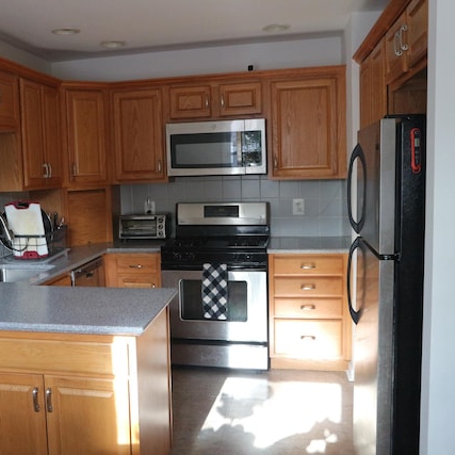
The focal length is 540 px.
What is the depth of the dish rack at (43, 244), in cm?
349.2
